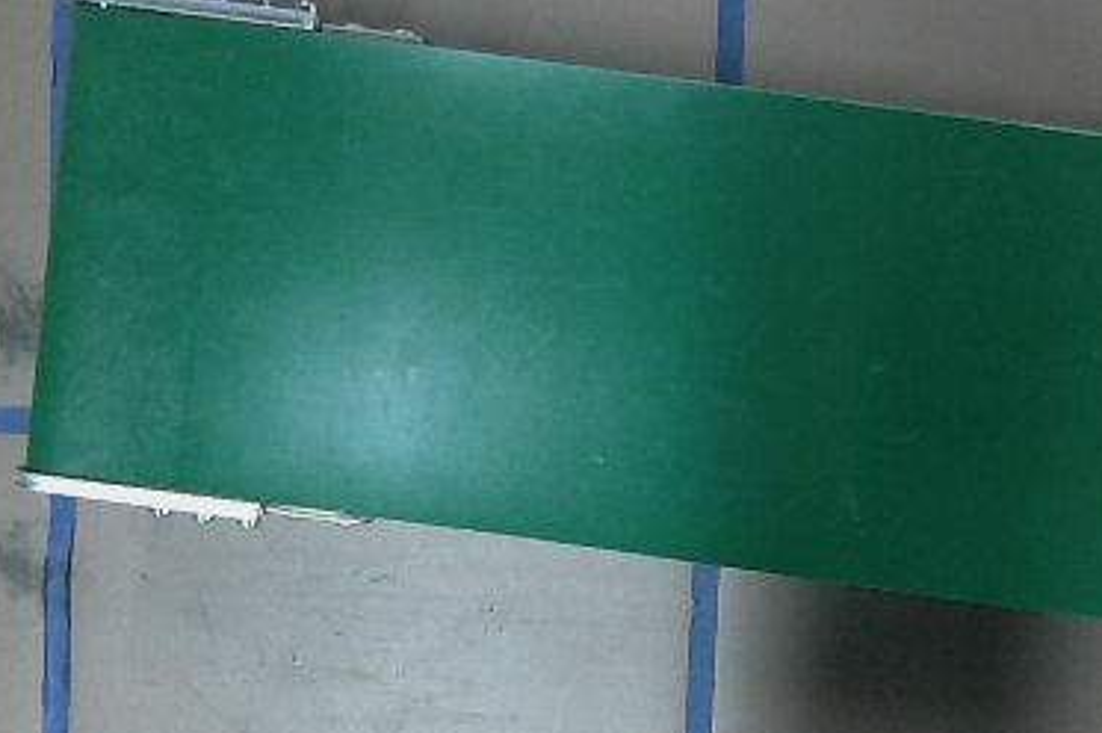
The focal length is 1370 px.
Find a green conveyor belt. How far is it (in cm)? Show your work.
Location: (740, 326)
Opposite edges: (816, 577), (878, 108)
Span in pixels = sqrt((878 - 816)**2 + (577 - 108)**2) = 473 px
Real span ~ 14.8 cm
Depth = focal length * real span / span in pixels = 1370 * 14.8 / 473 = 42.9 cm
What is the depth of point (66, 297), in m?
0.429
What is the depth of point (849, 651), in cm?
50.4
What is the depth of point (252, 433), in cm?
43.1
